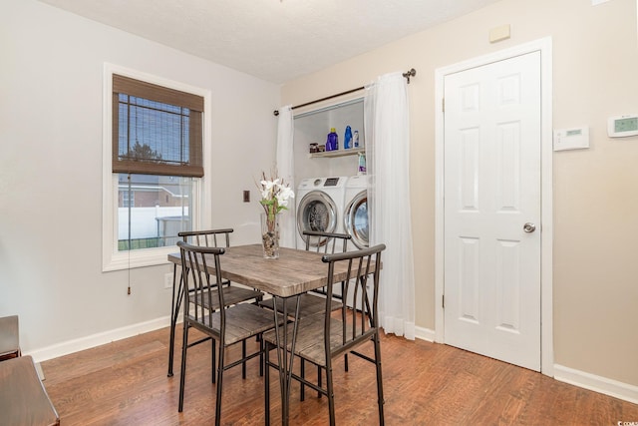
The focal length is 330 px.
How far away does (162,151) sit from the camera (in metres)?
2.95

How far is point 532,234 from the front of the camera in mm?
2191

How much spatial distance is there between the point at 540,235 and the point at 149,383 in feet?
8.81

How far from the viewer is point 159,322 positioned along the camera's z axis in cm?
293

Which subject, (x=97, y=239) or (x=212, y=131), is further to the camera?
(x=212, y=131)

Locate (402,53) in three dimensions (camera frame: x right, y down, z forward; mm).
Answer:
(718, -1375, 2818)

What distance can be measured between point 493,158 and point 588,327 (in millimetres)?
1212

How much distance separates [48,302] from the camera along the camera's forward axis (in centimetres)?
236

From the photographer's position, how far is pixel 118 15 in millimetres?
2449

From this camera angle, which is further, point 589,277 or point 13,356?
point 589,277

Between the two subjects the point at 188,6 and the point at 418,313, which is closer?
the point at 188,6

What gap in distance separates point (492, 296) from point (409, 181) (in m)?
1.09

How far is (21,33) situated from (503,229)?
359 centimetres

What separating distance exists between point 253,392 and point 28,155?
7.24 ft

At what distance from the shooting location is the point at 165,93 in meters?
2.94

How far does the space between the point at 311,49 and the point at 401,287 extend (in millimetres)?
2286

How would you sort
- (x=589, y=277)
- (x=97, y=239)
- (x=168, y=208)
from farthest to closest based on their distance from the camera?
(x=168, y=208) → (x=97, y=239) → (x=589, y=277)

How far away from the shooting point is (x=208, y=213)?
3.25 meters

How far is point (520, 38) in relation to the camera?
2209mm

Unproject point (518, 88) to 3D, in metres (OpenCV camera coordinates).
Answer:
(1.36, -0.85, 2.23)

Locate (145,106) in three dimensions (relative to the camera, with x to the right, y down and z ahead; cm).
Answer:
(-151, -92, 283)

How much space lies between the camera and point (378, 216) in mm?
2869

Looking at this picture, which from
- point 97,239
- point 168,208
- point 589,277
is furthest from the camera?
point 168,208
